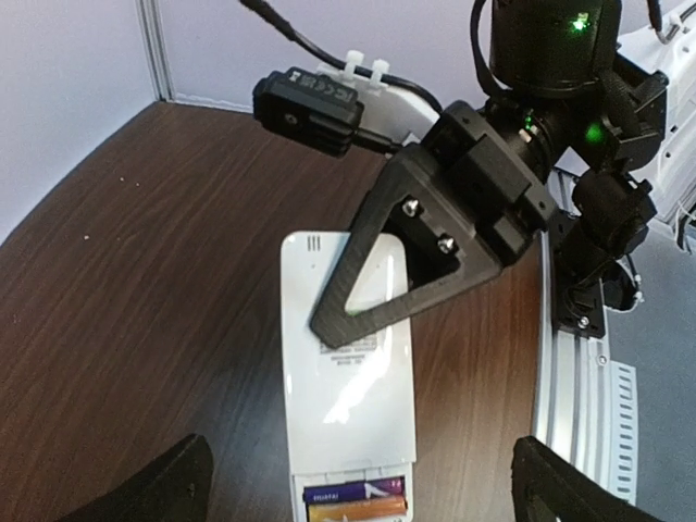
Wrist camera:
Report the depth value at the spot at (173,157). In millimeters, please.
approx. 479 mm
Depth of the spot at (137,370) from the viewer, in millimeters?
approx. 288 mm
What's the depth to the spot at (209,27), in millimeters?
approx. 522 mm
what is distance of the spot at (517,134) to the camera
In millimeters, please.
approx. 166 mm
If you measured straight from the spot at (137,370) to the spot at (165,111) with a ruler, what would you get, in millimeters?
approx. 499 mm
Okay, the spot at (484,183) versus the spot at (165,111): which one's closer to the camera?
the spot at (484,183)
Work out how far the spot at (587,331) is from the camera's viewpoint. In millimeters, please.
approx. 343 mm
